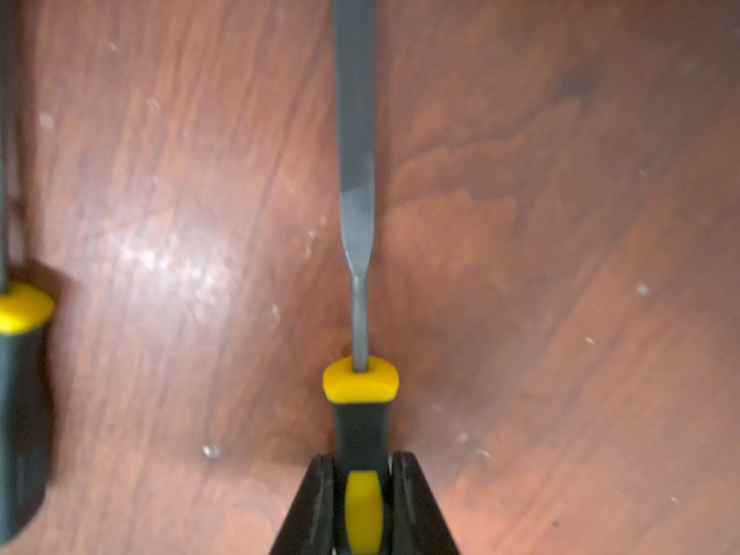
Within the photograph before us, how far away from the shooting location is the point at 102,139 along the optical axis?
2.74 inches

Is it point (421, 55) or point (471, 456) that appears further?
point (471, 456)

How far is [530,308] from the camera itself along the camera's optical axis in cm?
9.1

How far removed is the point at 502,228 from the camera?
84 mm

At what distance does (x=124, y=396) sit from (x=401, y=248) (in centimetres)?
7.8

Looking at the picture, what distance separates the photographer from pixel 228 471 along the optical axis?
98 millimetres

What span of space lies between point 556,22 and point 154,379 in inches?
4.68

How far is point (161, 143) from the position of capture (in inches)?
2.79

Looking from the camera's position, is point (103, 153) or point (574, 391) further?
point (574, 391)

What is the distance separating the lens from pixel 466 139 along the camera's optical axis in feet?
0.251

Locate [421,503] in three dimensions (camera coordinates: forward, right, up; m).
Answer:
(0.077, 0.012, -0.048)

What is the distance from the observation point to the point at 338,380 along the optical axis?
0.084 m

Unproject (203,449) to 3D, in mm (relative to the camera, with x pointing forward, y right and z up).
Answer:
(95, -46, -44)

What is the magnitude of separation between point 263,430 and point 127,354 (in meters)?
0.039

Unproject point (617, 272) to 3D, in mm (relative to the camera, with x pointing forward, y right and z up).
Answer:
(91, 66, 1)

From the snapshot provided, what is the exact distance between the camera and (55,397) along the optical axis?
86 millimetres

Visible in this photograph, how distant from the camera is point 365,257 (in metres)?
0.079

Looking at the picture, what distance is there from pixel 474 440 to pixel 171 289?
92mm

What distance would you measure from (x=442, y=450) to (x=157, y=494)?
8.3cm
